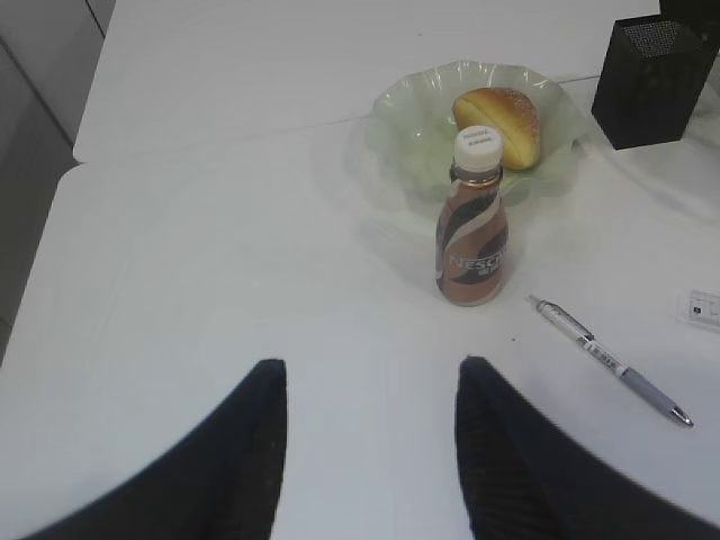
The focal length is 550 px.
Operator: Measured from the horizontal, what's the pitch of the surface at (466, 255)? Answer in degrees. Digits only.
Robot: 82
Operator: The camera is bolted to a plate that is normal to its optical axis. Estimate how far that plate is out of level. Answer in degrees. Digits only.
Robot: 39
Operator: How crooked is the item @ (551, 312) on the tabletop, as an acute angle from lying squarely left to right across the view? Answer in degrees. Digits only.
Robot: 54
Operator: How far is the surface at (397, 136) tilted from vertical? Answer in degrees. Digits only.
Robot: 41
